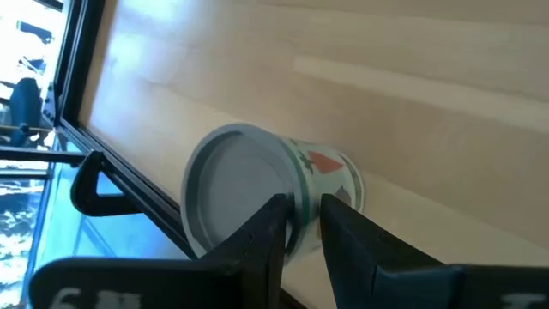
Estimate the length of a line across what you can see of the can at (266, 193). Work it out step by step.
True span ≈ 10.1 cm
Opposite edges: (182, 188), (364, 199)
Span in pixels = √((364 - 182)² + (199 - 188)²) = 182 px
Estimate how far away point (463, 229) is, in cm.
13.8
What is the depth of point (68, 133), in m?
0.407
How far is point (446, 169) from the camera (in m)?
0.145
